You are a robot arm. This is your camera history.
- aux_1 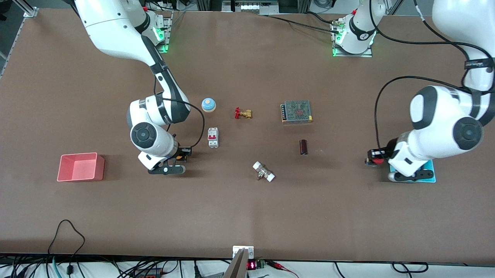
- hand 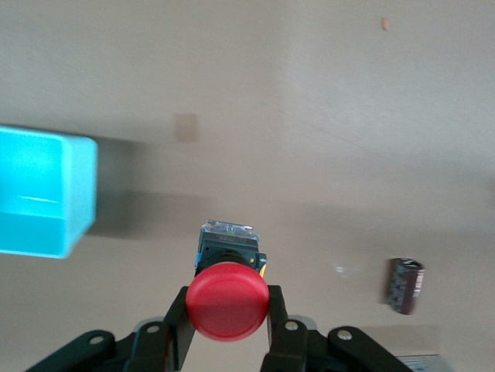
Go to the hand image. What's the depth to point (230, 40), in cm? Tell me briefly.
29.5 centimetres or so.
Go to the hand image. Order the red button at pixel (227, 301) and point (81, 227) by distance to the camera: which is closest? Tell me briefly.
The red button at pixel (227, 301) is in front.
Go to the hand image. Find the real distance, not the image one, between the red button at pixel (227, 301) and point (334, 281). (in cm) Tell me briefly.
The distance is about 26.9 centimetres.
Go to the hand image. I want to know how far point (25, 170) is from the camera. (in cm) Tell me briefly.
Maybe 30.8 centimetres.
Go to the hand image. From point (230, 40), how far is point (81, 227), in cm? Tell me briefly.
My estimate is 23.4 centimetres.
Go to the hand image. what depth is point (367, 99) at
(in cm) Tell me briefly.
The depth is 31.9 centimetres.
